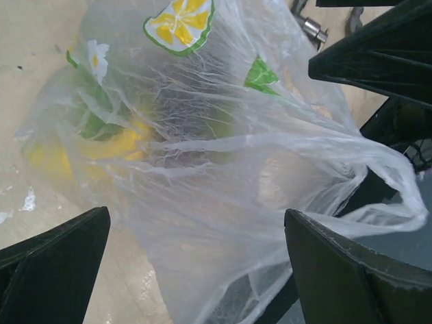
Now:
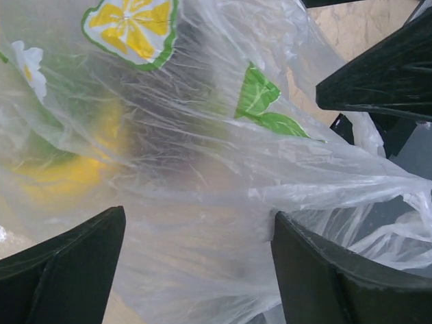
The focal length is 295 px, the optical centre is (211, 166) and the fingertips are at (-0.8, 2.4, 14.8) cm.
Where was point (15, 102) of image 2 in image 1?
[80, 90]
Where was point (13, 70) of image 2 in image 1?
[81, 70]
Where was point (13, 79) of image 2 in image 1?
[80, 77]
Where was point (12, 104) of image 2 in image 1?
[78, 92]
